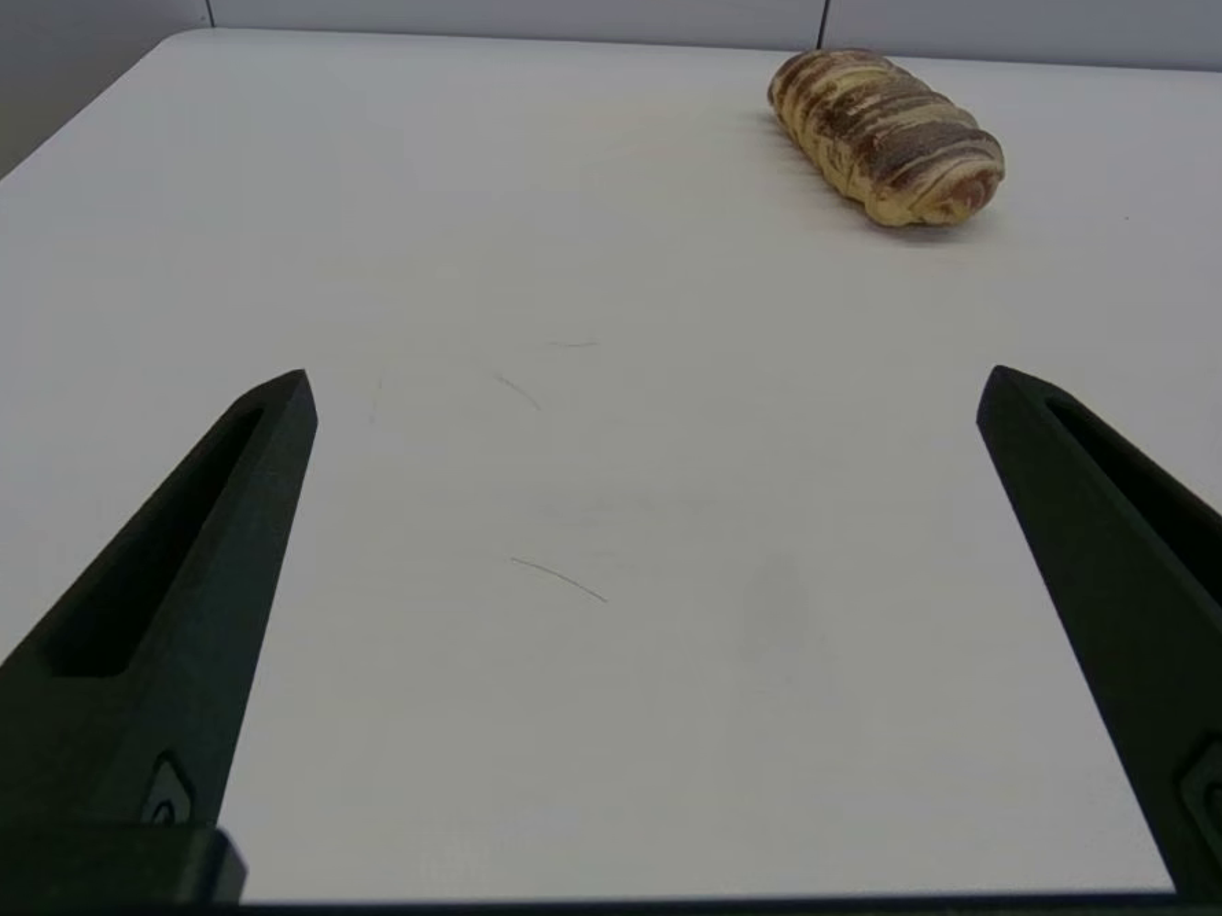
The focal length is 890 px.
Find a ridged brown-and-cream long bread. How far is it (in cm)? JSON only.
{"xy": [900, 149], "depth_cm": 39.2}
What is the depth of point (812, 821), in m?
0.200
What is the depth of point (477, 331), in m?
0.336
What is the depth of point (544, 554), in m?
0.256
